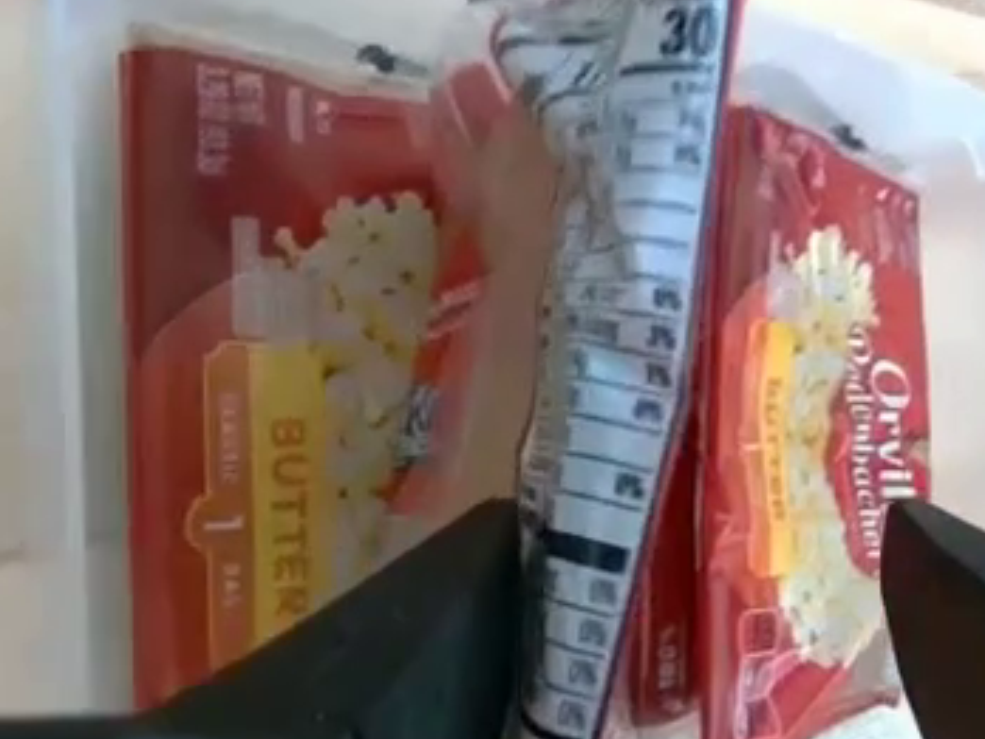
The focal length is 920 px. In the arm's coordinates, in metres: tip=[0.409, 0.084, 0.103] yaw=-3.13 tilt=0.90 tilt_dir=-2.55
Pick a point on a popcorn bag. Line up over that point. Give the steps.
Popcorn bag: at (615, 352)
Where the gripper would land: (351, 513)
Error right in the image: about -0.020 m (measured parallel to the ground, though from here the point appears right of the landing spot)
Error up in the image: about 0.020 m
Image right, in the arm's axes = (cos(yaw), sin(yaw)) = (cos(-3.13), sin(-3.13)) = (-1.000, -0.012)
Image up, in the arm's axes = (-sin(yaw), cos(yaw)) = (0.012, -1.000)
Move = error right * image right + error up * image up = -0.020 * (-1.000, -0.012) + 0.020 * (0.012, -1.000) = (0.020, -0.020) m
Goal = tip + move = (0.409, 0.084) + (0.020, -0.020) = (0.429, 0.064) m
Distance to move = sqrt(0.020^2 + (-0.020)^2) = 0.028 m
Already lined up (within 0.02 m)? 0.028 >= 0.02, so no
